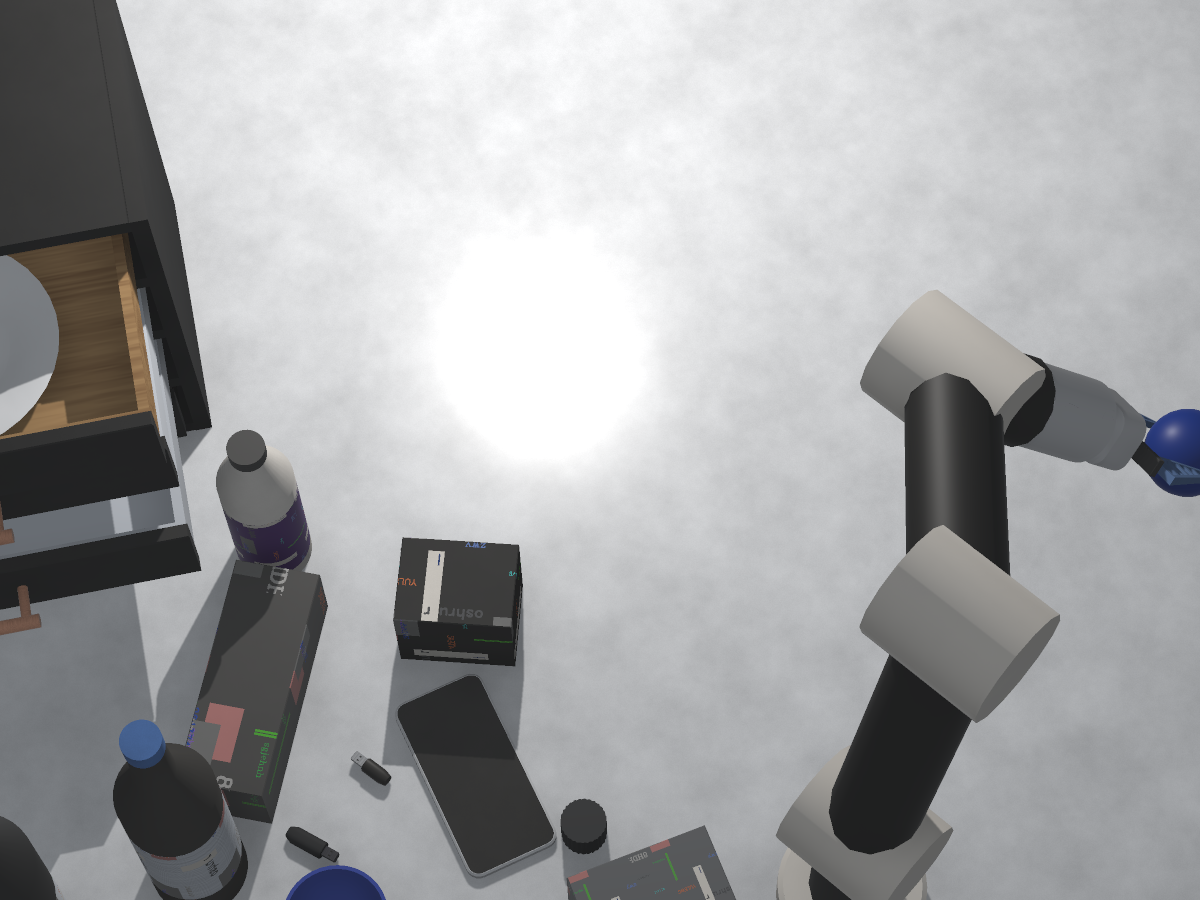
- depth from camera for the box seen at column 458, row 601
- About 2.29 meters.
- If I'm looking through this camera, how far away is the phone seen at column 475, row 776?
- About 2.31 meters.
- The plug seen at column 371, row 768 — depth?
- About 2.31 meters.
- Give the depth of the point at column 1076, row 833 relative to the camera.
- About 2.29 meters.
- Are the camera and the point at column 844, row 290 separated by more than 4 meters? Reply YES or NO.
- NO.
- Quick one: the point at column 633, row 864 or the point at column 130, row 38, which is farther out from the camera?
- The point at column 130, row 38.
- Find the real distance, not the image one, between the point at column 890, row 704 and the point at column 844, row 290.
- About 0.65 meters.
